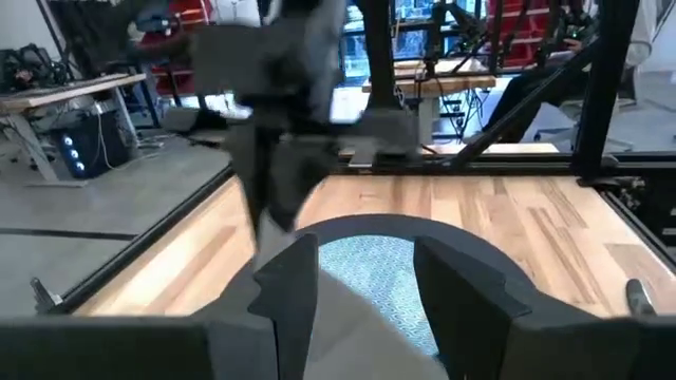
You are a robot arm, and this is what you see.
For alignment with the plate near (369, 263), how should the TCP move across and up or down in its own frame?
1.0 inches to the right; 7.2 inches down
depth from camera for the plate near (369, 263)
17.6 inches
